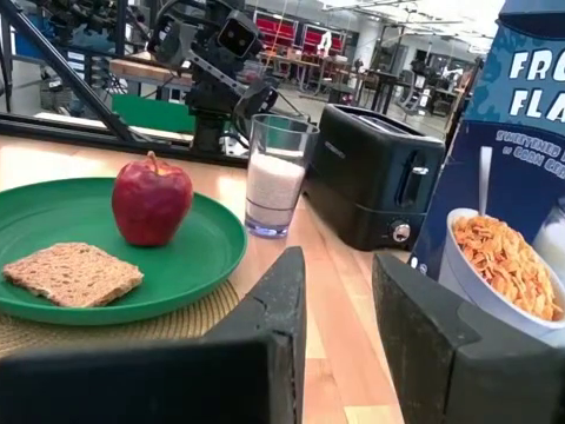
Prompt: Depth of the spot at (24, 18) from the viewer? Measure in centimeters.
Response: Approx. 61.6 centimeters.

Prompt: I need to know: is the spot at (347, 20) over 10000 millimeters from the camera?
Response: Nope.

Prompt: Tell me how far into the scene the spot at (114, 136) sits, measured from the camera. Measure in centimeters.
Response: Approx. 71.8 centimeters.

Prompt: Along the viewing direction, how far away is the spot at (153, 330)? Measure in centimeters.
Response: Approx. 30.9 centimeters.

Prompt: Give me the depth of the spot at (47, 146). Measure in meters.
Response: Approx. 0.656 meters.

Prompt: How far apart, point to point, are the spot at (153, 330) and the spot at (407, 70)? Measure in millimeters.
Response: Approx. 4903 millimeters.

